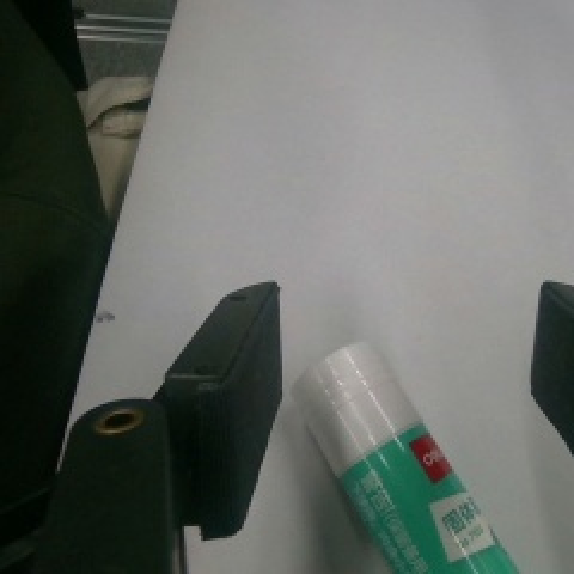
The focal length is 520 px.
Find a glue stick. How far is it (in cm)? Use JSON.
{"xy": [410, 477], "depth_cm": 12.1}
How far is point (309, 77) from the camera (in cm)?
21.2
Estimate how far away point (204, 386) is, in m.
0.069
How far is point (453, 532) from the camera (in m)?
0.116
